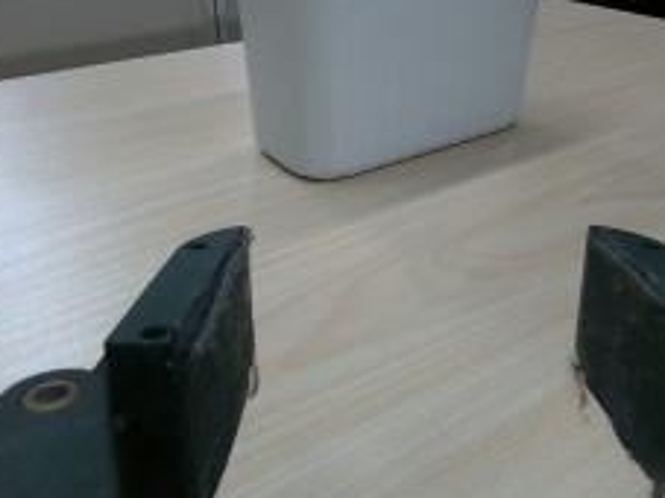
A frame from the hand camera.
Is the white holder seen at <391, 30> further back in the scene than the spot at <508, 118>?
no
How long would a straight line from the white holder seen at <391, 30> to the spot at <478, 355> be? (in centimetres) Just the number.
14.6
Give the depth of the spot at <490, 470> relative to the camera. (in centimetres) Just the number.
15.9
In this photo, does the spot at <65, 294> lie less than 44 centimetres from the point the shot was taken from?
yes
